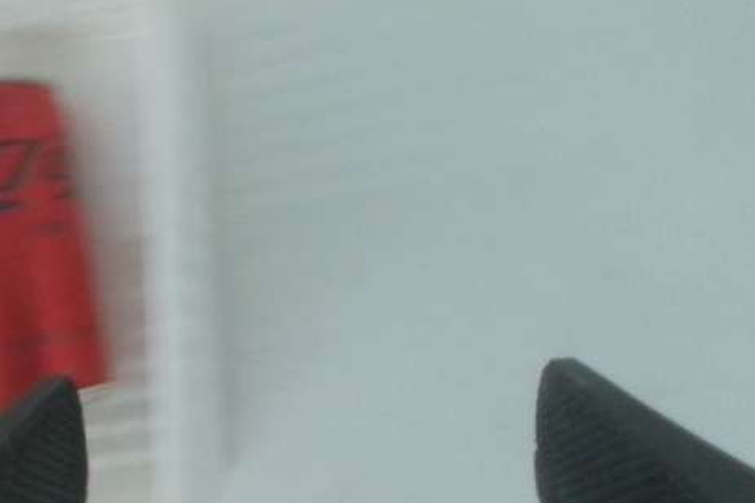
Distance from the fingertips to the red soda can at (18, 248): 22.8 centimetres.
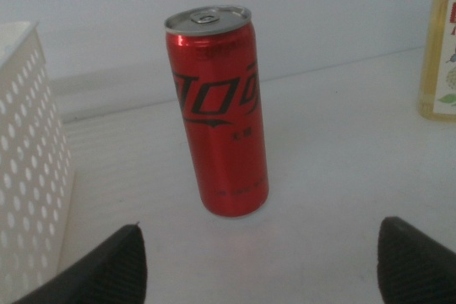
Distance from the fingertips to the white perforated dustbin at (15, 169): 18.3 centimetres.
